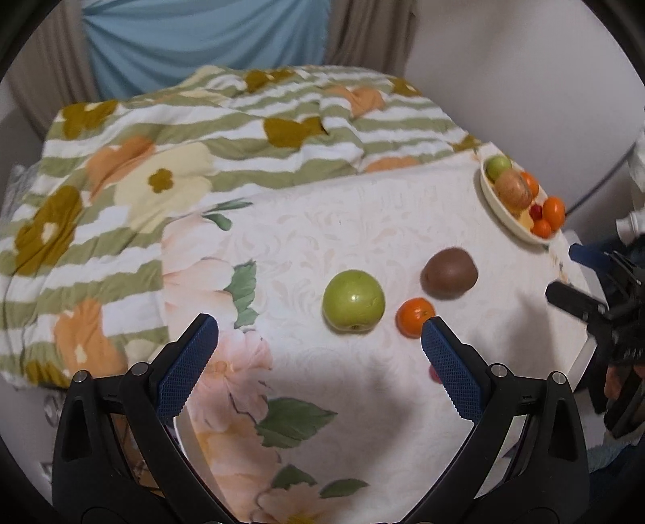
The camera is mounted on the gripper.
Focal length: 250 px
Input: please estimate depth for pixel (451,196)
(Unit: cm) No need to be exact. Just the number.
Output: 33
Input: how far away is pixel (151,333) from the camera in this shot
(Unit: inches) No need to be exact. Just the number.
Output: 14
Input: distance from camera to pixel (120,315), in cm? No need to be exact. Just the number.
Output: 36
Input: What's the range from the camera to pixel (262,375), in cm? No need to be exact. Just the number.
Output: 19
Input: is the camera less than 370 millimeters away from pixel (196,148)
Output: No
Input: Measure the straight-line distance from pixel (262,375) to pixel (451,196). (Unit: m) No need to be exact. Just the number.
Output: 0.34
